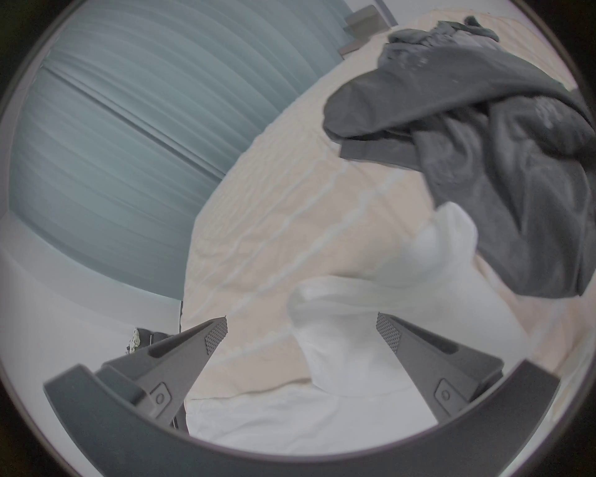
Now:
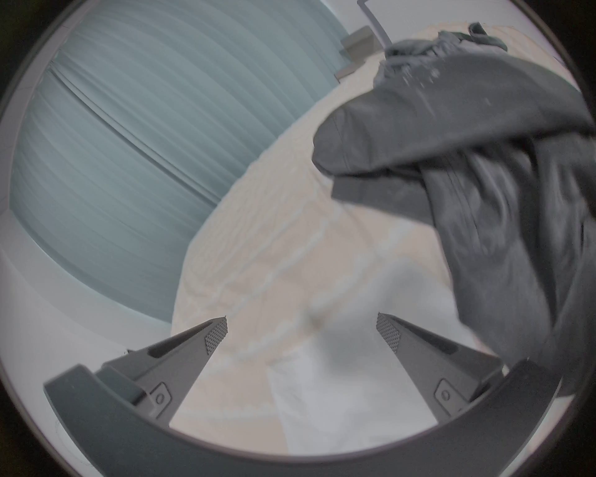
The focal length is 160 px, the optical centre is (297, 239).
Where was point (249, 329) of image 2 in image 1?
[269, 267]
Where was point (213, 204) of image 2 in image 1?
[218, 179]
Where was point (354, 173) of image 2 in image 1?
[359, 135]
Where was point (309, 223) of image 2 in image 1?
[321, 177]
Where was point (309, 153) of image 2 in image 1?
[318, 122]
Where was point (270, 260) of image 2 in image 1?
[287, 210]
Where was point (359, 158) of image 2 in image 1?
[363, 123]
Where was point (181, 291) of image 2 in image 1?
[192, 259]
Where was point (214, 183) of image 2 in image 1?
[219, 158]
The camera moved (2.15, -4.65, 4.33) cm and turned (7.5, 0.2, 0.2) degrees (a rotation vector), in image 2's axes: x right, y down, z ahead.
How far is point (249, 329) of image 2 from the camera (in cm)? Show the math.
Match in image 1: (269, 267)
Lens distortion: too large to triangulate
Estimated depth ≈ 20.0 cm
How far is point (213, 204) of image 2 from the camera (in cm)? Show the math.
Match in image 1: (218, 179)
Lens distortion: too large to triangulate
Estimated depth ≈ 110.3 cm
